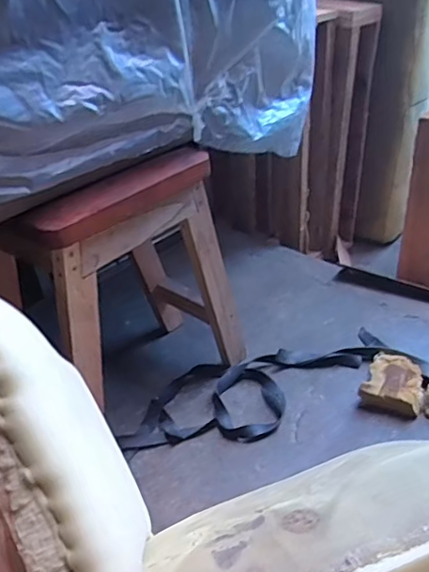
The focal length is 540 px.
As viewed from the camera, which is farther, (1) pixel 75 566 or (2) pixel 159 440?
(2) pixel 159 440

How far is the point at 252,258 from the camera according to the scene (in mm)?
1560

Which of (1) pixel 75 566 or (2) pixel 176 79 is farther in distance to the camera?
(2) pixel 176 79

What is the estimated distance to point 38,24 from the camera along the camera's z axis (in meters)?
0.702

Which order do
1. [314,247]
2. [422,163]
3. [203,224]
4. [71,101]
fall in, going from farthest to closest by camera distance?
[314,247] > [422,163] > [203,224] > [71,101]

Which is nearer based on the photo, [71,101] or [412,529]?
[412,529]

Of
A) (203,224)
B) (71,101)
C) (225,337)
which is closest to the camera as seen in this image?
(71,101)

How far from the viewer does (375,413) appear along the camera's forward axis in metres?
1.016

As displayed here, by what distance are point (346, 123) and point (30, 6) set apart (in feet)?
3.450

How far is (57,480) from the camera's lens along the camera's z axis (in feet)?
1.188

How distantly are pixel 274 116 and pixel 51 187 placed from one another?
49.3 centimetres

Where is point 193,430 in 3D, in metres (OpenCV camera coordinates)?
(-0.040, 0.282, 1.032)

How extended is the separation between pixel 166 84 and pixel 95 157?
0.473ft

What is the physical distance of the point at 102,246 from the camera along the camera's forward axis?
32.26 inches

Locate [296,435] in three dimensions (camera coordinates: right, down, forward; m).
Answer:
(0.157, 0.289, 1.012)

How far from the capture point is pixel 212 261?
102.8 centimetres

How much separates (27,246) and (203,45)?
41.2cm

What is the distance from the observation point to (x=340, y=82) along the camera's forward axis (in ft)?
4.881

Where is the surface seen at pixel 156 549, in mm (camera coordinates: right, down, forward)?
(-57, 255, 503)

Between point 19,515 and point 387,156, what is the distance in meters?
1.572

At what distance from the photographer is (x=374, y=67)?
1.556 meters

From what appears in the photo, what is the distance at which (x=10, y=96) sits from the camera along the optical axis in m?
0.679

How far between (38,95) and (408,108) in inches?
48.48
